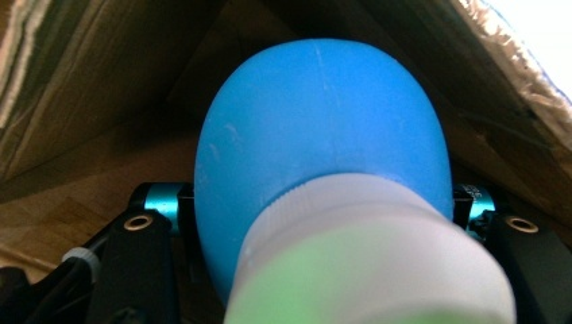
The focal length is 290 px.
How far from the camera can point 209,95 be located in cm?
20.8

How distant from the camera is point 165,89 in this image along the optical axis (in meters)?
0.183

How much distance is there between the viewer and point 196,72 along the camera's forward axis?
0.660ft

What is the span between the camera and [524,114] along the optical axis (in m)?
0.061

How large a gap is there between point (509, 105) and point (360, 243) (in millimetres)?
45

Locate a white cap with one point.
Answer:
[364,258]

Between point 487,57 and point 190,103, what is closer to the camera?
point 487,57

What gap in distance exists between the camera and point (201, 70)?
0.201 metres

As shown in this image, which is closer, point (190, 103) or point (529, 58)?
point (529, 58)

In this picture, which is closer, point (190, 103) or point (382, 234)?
point (382, 234)

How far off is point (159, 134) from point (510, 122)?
0.500 ft

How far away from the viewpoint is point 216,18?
18.8cm

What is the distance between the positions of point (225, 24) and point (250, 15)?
1.7 cm

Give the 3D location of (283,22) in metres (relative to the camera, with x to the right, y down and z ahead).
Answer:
(-0.001, -0.092, 0.192)

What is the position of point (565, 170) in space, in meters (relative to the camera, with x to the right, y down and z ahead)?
(0.064, 0.002, 0.066)

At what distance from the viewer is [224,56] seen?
199 mm

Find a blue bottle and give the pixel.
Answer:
(317, 135)

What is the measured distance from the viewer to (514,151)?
81mm

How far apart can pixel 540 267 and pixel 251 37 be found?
187 millimetres
